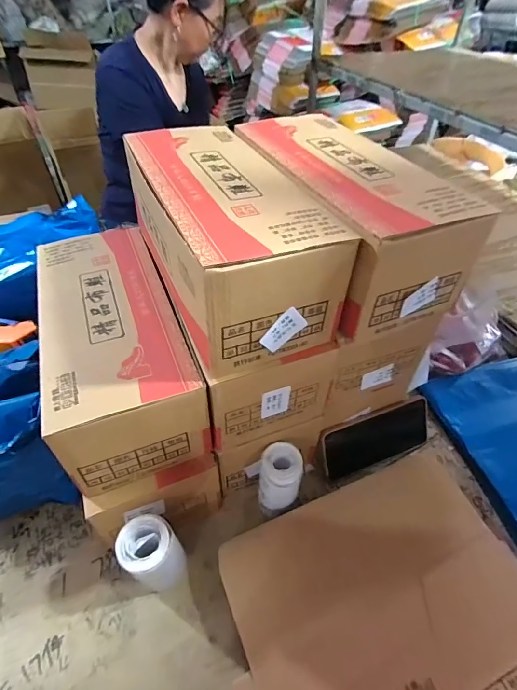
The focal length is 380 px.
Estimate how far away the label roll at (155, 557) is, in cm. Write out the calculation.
Opposite edges: (150, 514), (150, 590)
Actual span across the line of sight: about 7.6 cm
Apparent span = 590 - 514 = 76 px
Distance = focal length * actual span / apparent span = 380 * 7.6 / 76 = 38.0 cm
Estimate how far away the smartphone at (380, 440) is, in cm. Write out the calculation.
Opposite edges: (322, 462), (427, 422)
Actual span across the line of sight: about 14.8 cm
Apparent span = sqrt((427 - 322)^2 + (462 - 422)^2) = 112 px
Distance = focal length * actual span / apparent span = 380 * 14.8 / 112 = 50.2 cm
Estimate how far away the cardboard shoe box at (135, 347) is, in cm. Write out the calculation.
Opposite edges: (123, 229), (123, 485)
Actual span across the line of sight: about 28.9 cm
Apparent span = 485 - 229 = 256 px
Distance = focal length * actual span / apparent span = 380 * 28.9 / 256 = 42.9 cm
